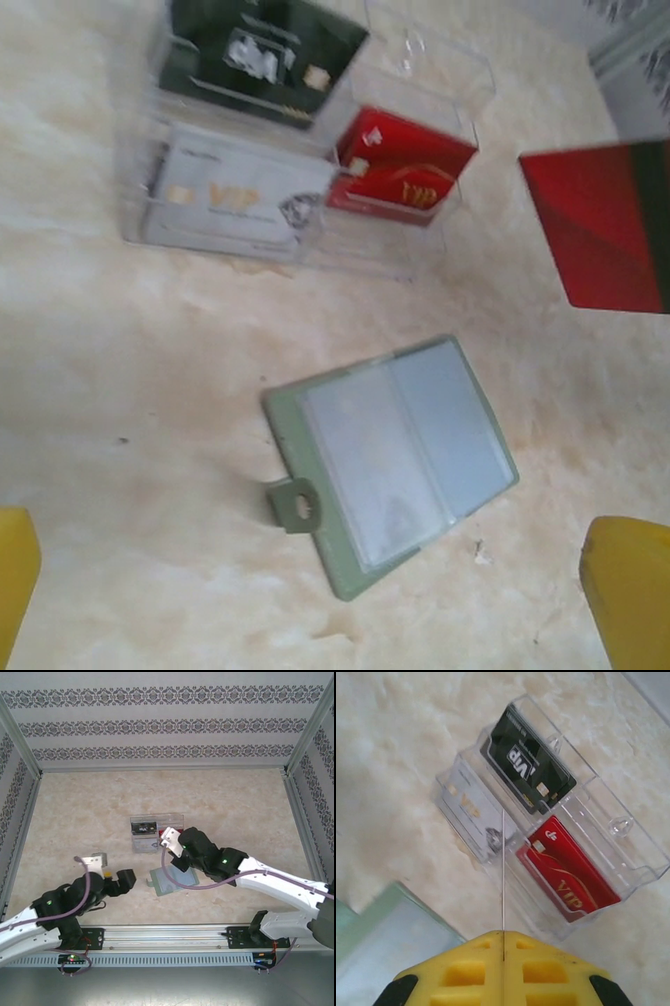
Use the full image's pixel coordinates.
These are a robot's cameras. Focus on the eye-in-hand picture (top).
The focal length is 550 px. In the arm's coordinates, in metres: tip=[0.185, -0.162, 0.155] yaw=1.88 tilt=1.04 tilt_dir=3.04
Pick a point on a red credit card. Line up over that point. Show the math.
Red credit card: at (606, 223)
Spot straight below the gripper: (85, 573)
Offset right in the picture ≈ 0.122 m
Offset up in the picture ≈ 0.114 m
Picture right, in the arm's axes = (cos(yaw), sin(yaw)) = (cos(1.88), sin(1.88)) = (-0.304, 0.953)
Picture up, in the arm's axes = (-sin(yaw), cos(yaw)) = (-0.953, -0.304)
Move = offset right * picture right + offset up * picture up = 0.122 * (-0.304, 0.953) + 0.114 * (-0.953, -0.304) = (-0.146, 0.082) m
New position = tip + move = (0.185, -0.162) + (-0.146, 0.082) = (0.039, -0.080) m
Length of the move = sqrt((-0.146)^2 + 0.082^2) = 0.167 m
Lined up before moving (within 0.02 m)? 0.167 >= 0.02, so no
